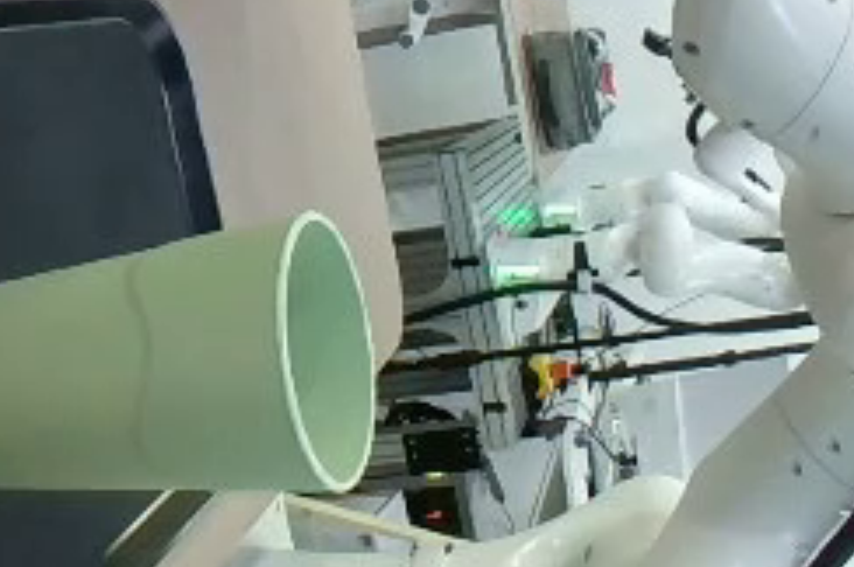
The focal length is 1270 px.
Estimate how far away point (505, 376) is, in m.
2.48
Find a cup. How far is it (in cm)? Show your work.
Position in the image: (187, 365)
Edges: (120, 257), (120, 488)
Apparent span = 488 - 257 = 231 px
True span ≈ 7.0 cm
Distance = focal length × true span / apparent span = 1270 × 7.0 / 231 = 38.5 cm
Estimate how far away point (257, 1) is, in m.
0.84
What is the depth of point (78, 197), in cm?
56.6
